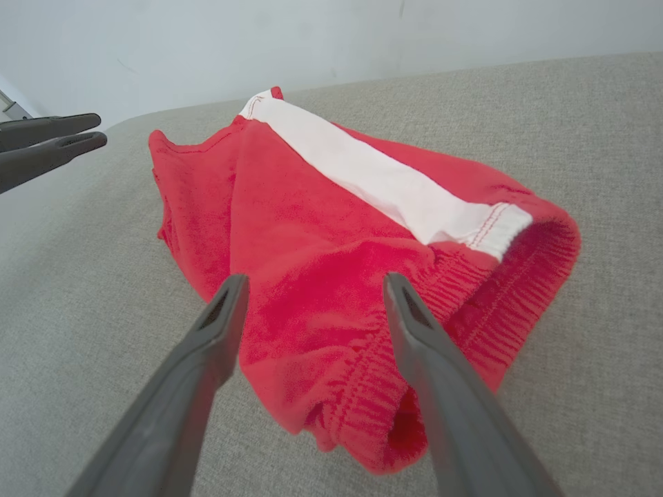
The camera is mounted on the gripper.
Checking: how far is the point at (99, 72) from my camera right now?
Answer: Approximately 67.2 cm.
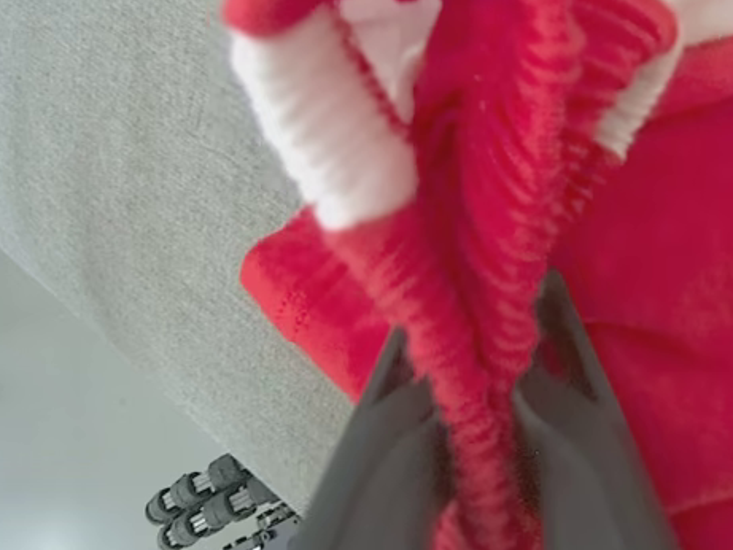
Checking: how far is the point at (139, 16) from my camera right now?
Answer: Approximately 26.2 cm.
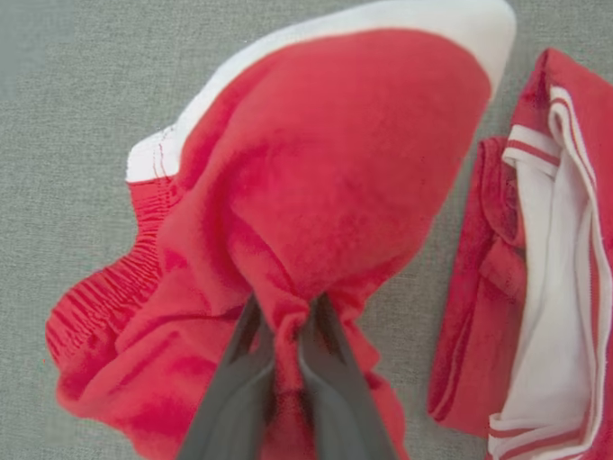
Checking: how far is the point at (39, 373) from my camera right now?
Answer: Approximately 22.2 cm.
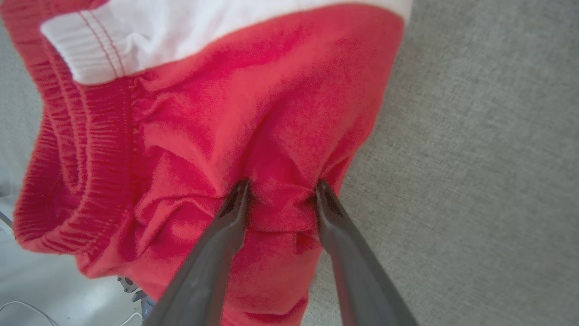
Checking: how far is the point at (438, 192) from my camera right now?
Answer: Approximately 8.4 cm.
